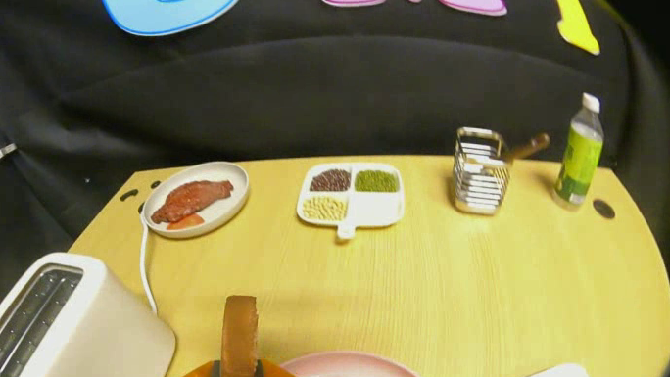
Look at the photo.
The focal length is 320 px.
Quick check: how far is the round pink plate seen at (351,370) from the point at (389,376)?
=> It's about 39 mm.
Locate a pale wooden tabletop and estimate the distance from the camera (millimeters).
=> (468,294), 349 mm
